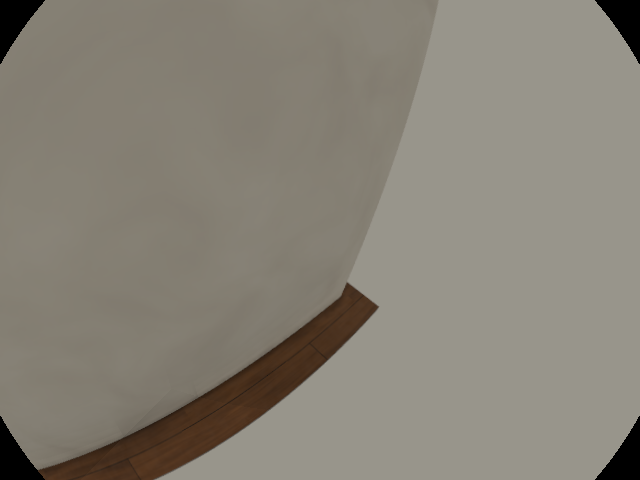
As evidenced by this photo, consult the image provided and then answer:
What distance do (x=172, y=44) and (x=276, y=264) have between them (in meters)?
0.59

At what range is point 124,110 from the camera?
0.550 ft

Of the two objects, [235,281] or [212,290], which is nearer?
[212,290]

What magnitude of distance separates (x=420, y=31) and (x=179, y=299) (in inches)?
43.35

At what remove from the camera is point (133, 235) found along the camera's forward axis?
10.66 inches

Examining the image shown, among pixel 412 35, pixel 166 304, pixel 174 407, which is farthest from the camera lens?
pixel 174 407

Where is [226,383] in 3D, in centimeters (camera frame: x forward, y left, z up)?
(83.6, 45.1, -69.1)

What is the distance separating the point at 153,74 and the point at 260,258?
48.7 cm

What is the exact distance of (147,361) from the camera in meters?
0.41

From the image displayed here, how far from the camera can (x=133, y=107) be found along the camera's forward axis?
17.6cm

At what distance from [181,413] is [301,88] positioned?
127.9cm

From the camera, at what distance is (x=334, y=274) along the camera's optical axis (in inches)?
42.74

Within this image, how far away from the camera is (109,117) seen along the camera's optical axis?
0.15 metres

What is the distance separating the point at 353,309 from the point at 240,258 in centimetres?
102.6

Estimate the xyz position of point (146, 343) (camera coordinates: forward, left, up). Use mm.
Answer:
(385, 433, -258)

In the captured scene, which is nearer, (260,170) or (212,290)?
(260,170)

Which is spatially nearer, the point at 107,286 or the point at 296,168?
the point at 107,286

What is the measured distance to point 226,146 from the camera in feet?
1.07

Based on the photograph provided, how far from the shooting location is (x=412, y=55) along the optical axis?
0.52 m

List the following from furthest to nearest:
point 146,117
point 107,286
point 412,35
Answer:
1. point 412,35
2. point 107,286
3. point 146,117

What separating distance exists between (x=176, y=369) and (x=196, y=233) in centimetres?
51.4

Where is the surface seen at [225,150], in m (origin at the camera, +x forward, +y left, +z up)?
(0.331, 0.162, 0.153)

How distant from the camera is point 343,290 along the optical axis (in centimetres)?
147.5
